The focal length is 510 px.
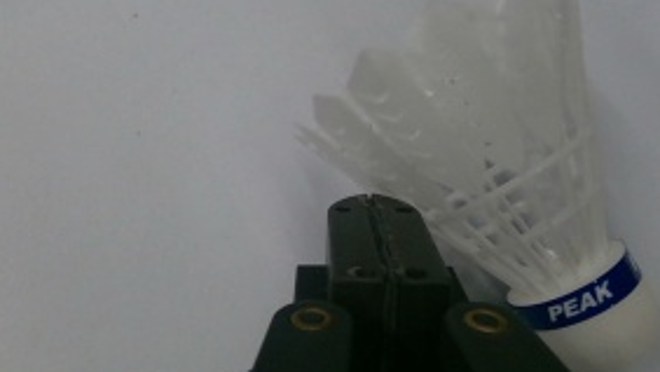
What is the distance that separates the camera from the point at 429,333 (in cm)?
7.3

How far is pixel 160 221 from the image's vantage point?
0.432 ft

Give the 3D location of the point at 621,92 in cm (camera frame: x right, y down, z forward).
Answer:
(7.9, -2.6, 14.1)

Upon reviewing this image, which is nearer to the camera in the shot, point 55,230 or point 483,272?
point 483,272

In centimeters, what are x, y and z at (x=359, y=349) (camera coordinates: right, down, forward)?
(0.4, 2.4, 7.4)

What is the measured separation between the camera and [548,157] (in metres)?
0.09

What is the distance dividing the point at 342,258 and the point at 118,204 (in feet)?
0.26

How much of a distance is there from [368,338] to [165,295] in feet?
0.23

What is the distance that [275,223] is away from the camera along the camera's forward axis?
129mm

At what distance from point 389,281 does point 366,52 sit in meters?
0.08

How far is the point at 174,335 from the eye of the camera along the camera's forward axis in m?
0.12

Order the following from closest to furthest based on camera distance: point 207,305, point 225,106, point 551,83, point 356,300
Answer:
point 356,300
point 551,83
point 207,305
point 225,106

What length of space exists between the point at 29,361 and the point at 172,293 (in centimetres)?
3.8

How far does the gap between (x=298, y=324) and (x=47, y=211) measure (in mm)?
98

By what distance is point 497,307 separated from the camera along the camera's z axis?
0.233 feet

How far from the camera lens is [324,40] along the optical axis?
15.0 cm

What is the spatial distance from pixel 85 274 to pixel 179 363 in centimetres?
3.4

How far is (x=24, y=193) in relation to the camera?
137 millimetres

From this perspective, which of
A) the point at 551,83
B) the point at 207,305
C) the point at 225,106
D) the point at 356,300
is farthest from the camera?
the point at 225,106

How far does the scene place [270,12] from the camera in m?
0.15

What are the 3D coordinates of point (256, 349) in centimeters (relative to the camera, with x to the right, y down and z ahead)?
(-1.7, 3.9, 11.8)

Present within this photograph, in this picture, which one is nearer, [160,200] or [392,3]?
[160,200]

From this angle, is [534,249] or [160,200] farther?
[160,200]
